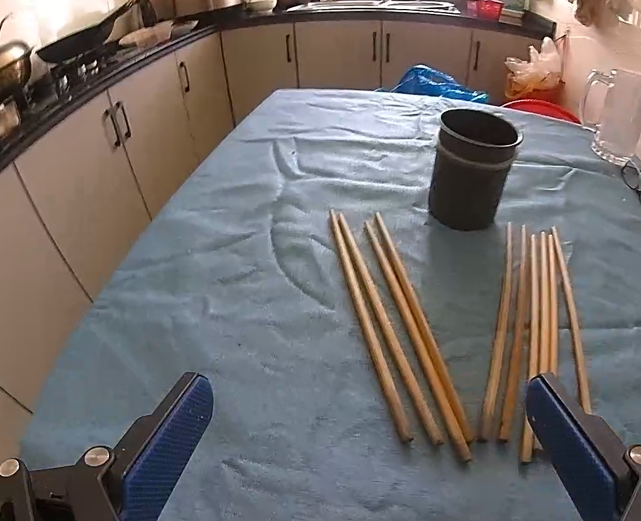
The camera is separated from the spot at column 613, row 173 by 0.422m.
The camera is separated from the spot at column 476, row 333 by 0.262m.
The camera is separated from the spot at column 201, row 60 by 1.334m.
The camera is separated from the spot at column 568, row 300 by 0.268m.
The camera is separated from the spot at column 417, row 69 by 0.944m.
